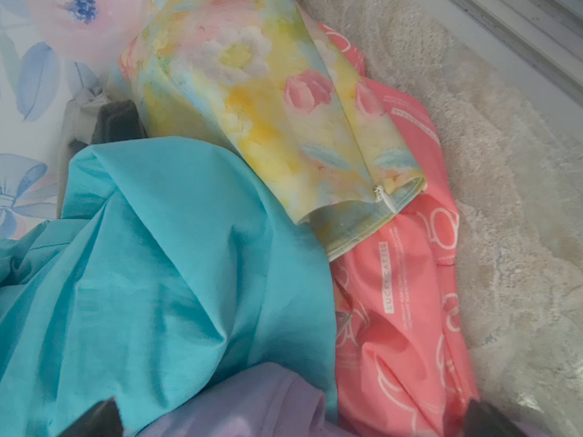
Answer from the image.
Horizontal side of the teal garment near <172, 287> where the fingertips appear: right
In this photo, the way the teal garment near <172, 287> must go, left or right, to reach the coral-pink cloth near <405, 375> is right.
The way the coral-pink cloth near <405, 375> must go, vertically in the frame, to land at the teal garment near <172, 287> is up.
